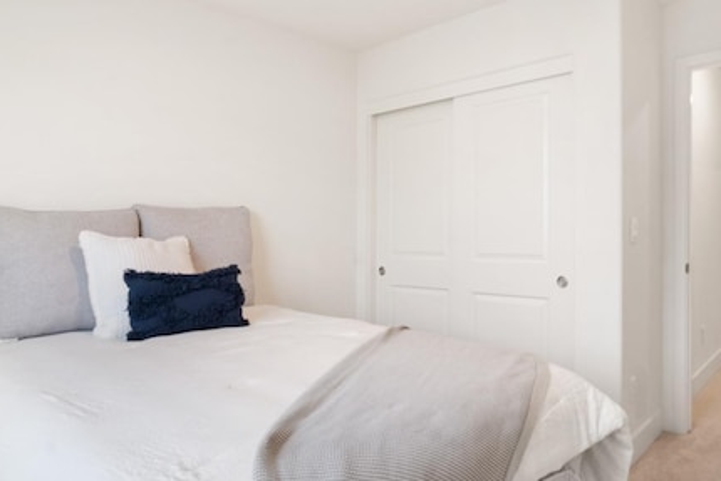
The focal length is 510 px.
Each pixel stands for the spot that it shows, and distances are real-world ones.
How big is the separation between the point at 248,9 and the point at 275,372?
2.27 m

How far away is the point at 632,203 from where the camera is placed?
7.75 feet

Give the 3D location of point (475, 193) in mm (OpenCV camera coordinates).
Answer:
(679, -277, 2941)

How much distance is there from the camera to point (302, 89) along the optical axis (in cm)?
338

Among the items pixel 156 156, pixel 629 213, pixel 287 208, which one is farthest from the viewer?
pixel 287 208

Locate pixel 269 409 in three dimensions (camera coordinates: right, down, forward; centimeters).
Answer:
(-20, 39, 123)

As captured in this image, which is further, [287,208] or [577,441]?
[287,208]

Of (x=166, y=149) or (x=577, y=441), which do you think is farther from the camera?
(x=166, y=149)

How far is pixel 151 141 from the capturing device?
2767mm

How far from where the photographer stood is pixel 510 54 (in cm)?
269

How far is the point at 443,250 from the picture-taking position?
317 centimetres

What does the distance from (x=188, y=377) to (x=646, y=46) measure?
102 inches

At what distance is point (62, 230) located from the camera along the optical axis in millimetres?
2315

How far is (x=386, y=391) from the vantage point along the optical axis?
131cm

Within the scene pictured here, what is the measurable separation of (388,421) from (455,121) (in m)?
2.25

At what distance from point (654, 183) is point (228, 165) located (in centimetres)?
237

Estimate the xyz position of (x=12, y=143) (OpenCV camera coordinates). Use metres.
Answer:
(-1.47, -0.42, 2.41)

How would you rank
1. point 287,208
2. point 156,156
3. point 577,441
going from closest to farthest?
point 577,441, point 156,156, point 287,208

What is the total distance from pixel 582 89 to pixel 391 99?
1.37 metres

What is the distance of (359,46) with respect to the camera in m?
3.52

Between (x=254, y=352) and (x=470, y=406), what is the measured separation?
83 centimetres

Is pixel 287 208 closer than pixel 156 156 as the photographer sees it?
No

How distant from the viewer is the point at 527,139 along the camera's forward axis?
2658 mm
